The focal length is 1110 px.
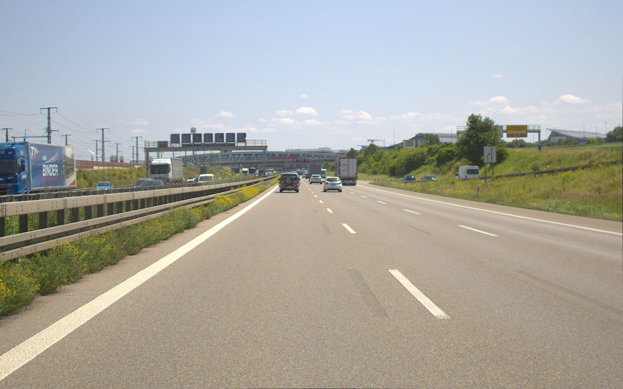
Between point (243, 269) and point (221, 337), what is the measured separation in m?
7.72

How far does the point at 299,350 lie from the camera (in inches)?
383

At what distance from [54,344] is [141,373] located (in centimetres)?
171

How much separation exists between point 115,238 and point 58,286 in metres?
4.01

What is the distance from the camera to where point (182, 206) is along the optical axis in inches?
1272

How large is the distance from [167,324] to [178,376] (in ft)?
9.61

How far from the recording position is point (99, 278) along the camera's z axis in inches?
642

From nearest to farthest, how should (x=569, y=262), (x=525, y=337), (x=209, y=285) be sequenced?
(x=525, y=337), (x=209, y=285), (x=569, y=262)

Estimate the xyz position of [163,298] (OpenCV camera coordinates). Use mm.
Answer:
(-1802, 1324, 13715)

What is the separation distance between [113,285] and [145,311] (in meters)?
2.94

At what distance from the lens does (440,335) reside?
10.7m

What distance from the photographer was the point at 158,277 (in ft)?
54.2

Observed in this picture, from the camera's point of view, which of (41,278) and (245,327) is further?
(41,278)

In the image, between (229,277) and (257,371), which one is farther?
(229,277)

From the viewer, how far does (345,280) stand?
642 inches

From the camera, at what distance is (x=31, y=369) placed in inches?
343

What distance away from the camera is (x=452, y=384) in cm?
817

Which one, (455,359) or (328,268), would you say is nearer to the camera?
(455,359)

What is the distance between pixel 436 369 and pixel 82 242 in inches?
325

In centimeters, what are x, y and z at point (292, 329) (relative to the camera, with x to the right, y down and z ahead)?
(-17, 137, 1107)

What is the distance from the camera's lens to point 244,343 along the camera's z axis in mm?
10112

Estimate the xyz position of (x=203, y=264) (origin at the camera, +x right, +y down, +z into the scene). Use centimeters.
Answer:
(-178, 124, 1877)

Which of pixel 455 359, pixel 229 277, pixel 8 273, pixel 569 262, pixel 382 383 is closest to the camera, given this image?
pixel 382 383
